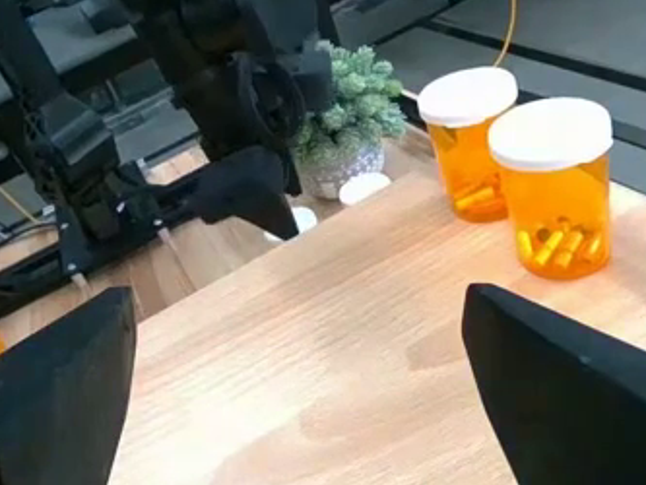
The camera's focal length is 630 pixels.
the white cap at 549,136 forward separation from fingertips along the gripper's axis ... 14.4 centimetres
left/right shift for the white cap at 549,136 ... right: 10.7 centimetres
